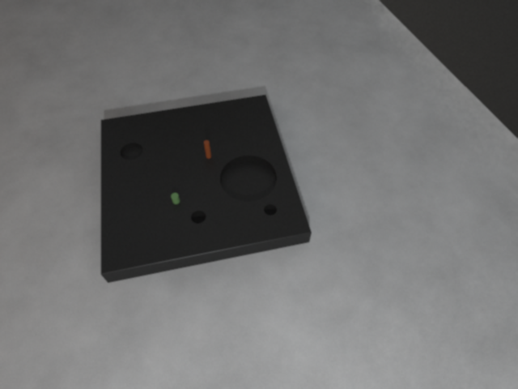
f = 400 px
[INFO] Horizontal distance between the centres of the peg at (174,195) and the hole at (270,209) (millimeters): 85
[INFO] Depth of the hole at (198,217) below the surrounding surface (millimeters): 12
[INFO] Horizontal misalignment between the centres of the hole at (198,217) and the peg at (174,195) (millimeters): 27
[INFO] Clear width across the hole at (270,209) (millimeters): 12
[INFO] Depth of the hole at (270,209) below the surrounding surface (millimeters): 11
